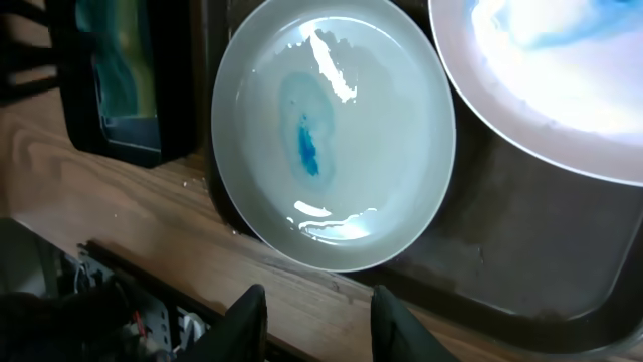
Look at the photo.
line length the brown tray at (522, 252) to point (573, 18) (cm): 11.9
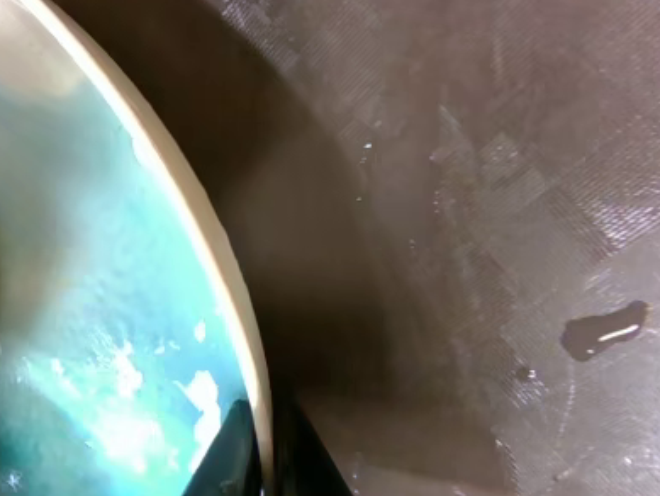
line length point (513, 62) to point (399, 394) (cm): 5.4
